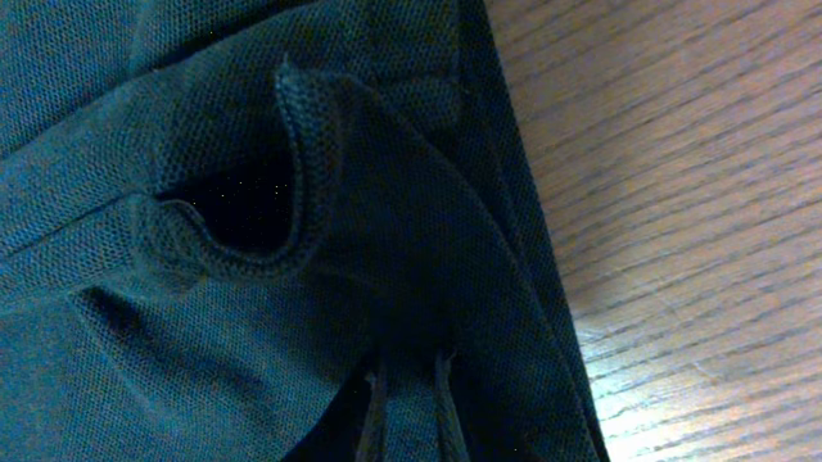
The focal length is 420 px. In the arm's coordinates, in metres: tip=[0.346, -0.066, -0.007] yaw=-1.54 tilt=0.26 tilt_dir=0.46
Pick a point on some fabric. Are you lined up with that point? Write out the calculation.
Fabric: pixel (284, 299)
Going straight down, the gripper lands at: (408, 373)
Error right in the picture ≈ -0.029 m
Error up in the picture ≈ 0.017 m
Picture right, in the arm's axes = (cos(yaw), sin(yaw)) = (cos(-1.54), sin(-1.54)) = (0.031, -1.000)
Picture up, in the arm's axes = (-sin(yaw), cos(yaw)) = (1.000, 0.031)
Move = error right × picture right + error up × picture up = -0.029 × (0.031, -1.000) + 0.017 × (1.000, 0.031) = (0.016, 0.030) m
Goal = tip + move = (0.346, -0.066) + (0.016, 0.030) = (0.362, -0.036) m
Distance to move = √(0.016² + 0.030²) = 0.034 m
Lined up (within 0.02 m)? 0.034 ≥ 0.02, so no
